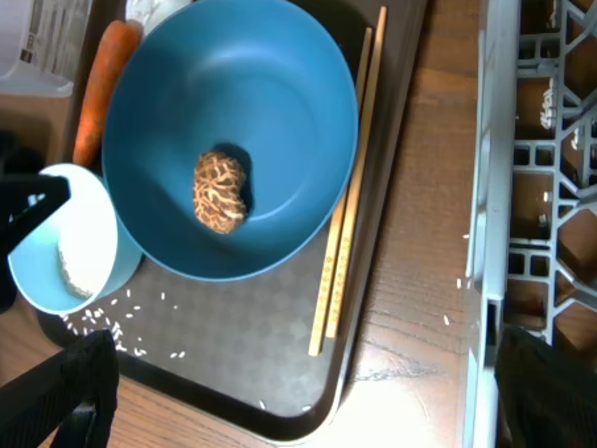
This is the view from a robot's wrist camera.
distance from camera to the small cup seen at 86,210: 367 millimetres
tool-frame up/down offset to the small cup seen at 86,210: 83 millimetres down
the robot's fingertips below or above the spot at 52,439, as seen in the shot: above
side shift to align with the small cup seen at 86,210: 194 millimetres to the left
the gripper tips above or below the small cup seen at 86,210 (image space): below
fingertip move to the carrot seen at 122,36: 163 millimetres to the left, 53 millimetres up, 318 millimetres forward
